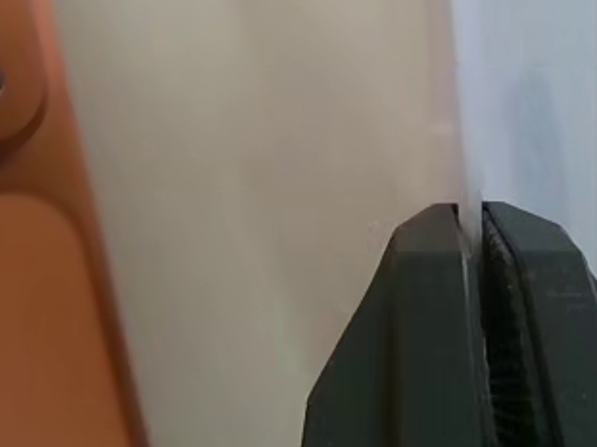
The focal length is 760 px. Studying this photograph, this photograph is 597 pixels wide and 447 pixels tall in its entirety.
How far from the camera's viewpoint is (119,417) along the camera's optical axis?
0.11 metres

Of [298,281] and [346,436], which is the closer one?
[346,436]

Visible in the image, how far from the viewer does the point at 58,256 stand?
111 millimetres

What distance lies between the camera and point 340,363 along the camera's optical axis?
6.9cm

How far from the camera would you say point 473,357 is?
65mm

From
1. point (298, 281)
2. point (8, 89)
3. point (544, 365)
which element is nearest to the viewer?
point (544, 365)

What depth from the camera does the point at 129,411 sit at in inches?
4.57

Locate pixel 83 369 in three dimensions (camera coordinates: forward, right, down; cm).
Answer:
(11.1, -2.9, 2.0)

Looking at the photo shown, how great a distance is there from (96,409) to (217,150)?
0.06 meters

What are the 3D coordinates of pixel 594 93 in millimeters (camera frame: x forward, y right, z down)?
(150, 62, -27)

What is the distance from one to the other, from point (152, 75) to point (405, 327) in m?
0.09

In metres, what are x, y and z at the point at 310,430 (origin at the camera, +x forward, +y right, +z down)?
(0.065, 0.001, 0.017)

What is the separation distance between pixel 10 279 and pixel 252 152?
5.8 centimetres

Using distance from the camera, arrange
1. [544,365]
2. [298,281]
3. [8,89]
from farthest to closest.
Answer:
[298,281]
[8,89]
[544,365]

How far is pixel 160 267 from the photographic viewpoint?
0.450 feet

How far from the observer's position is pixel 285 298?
5.97 inches

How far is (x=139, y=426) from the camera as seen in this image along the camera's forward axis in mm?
119

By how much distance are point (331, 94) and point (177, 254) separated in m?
0.05

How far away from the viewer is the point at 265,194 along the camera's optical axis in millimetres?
152

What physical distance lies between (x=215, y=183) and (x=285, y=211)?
1.6 centimetres

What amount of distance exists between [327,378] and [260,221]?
84mm

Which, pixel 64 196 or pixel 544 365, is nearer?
pixel 544 365

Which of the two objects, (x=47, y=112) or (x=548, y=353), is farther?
(x=47, y=112)
